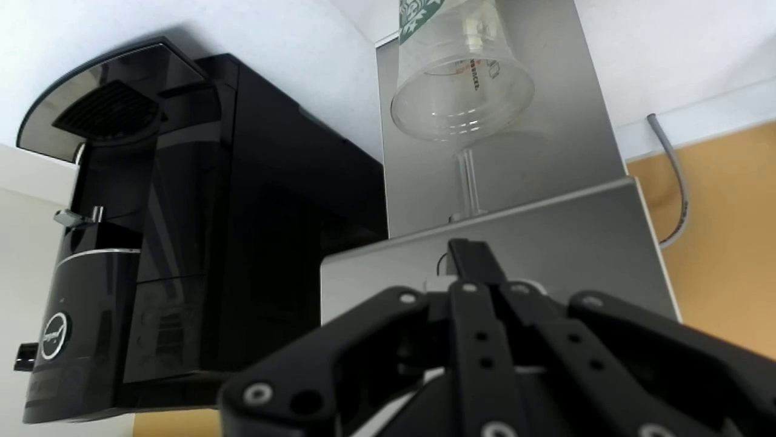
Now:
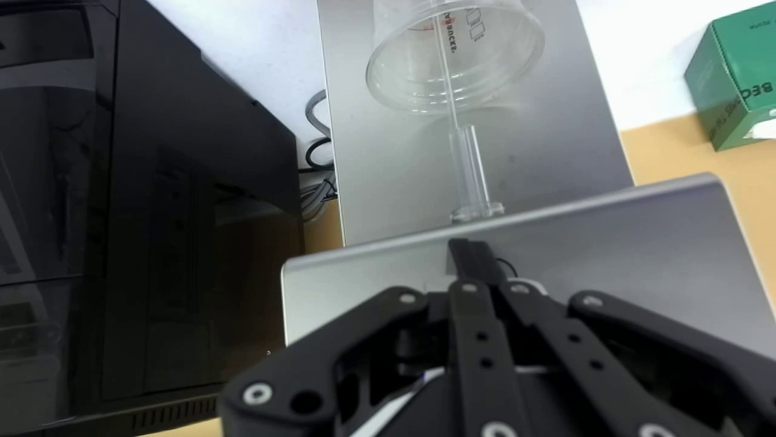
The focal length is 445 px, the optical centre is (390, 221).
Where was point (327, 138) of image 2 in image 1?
hidden
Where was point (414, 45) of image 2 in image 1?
[438, 86]
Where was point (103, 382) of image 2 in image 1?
[219, 348]
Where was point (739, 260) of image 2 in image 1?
[644, 246]
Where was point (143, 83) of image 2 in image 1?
[254, 134]
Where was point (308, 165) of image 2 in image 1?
hidden
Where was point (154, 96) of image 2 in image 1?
[262, 143]
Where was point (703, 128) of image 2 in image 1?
out of view
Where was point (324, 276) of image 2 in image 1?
[348, 266]
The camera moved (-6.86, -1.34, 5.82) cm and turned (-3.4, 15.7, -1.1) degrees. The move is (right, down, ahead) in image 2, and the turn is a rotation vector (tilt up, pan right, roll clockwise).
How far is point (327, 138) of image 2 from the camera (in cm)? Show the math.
Same point in image 1: hidden, so can't triangulate
Depth ≈ 61.3 cm
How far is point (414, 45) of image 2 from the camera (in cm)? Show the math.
Same point in image 1: (438, 86)
Lens distortion: small
With the camera's turn undone = (438, 86) rotated by (3.4, -15.7, 1.1) degrees = (318, 55)
Disparity in x = 318 - 414 = -96 px
Pixels from centre = 318 - 390 = -72 px
Depth = (focal length * move right - pixels from centre * move ahead) / disparity = (445 * (-6.86) - (-72) * 5.82) / (-96) = (-3052.7 - (-419.04)) / (-96) = -2633.66 / (-96) = 27.4 cm
